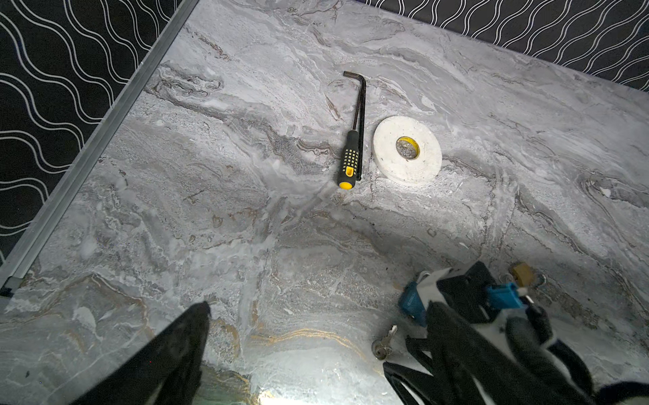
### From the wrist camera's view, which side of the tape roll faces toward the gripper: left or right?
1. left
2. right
1

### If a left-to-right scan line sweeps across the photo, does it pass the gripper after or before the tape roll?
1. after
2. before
2

